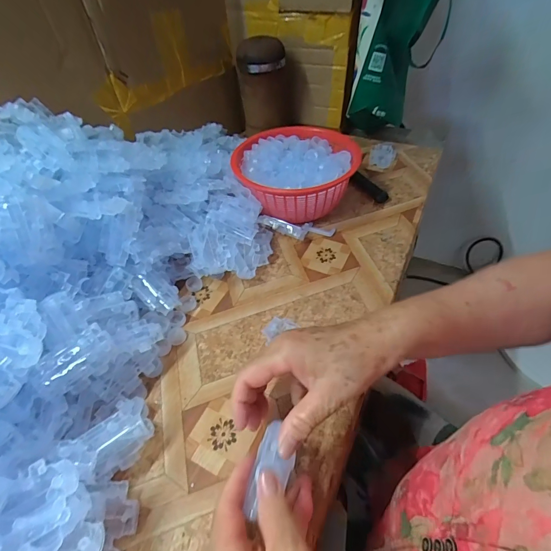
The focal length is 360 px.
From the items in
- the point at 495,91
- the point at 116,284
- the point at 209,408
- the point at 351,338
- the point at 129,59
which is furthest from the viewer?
the point at 495,91

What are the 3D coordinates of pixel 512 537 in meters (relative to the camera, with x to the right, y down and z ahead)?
(0.137, 0.152, 0.210)

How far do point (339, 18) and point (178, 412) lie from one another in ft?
2.318

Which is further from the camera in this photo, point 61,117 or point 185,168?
point 185,168

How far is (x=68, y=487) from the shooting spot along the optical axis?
0.248 metres

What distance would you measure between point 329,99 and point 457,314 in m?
0.581

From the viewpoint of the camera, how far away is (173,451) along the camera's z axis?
333mm

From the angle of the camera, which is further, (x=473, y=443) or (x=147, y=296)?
(x=147, y=296)

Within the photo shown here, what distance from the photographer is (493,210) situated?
1237mm

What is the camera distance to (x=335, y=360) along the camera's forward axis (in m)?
0.275

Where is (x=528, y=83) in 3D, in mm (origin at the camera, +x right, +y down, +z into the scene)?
(627, -477, 903)

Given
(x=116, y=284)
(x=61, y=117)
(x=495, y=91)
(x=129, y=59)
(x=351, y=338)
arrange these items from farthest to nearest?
(x=495, y=91) > (x=129, y=59) > (x=61, y=117) > (x=116, y=284) > (x=351, y=338)

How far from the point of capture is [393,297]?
1.449 feet

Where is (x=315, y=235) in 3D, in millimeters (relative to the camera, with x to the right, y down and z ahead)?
(59, -58, 534)

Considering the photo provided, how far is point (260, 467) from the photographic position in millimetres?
268

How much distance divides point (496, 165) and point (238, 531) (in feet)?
4.046

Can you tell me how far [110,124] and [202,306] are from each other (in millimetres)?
336

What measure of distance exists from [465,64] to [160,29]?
607 millimetres

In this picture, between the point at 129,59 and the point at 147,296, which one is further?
the point at 129,59

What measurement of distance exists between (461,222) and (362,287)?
1.003 metres

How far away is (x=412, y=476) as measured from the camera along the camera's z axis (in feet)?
1.117

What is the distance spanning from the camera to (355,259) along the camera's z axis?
490mm

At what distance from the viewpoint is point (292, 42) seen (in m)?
0.727
